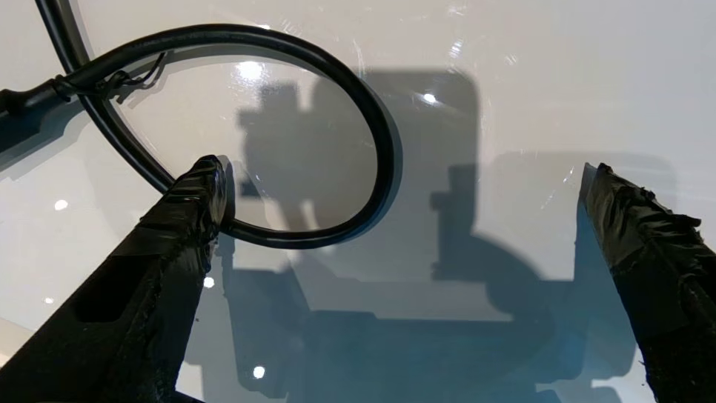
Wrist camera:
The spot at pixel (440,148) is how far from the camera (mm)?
Approximately 130 mm.
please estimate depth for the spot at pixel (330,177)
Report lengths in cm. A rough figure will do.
13 cm.
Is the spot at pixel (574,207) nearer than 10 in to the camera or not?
yep
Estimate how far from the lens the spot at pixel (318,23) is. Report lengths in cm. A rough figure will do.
Around 13 cm.
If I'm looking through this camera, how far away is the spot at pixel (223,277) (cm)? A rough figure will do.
14 cm.
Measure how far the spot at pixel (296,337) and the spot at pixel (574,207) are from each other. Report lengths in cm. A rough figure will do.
~9 cm
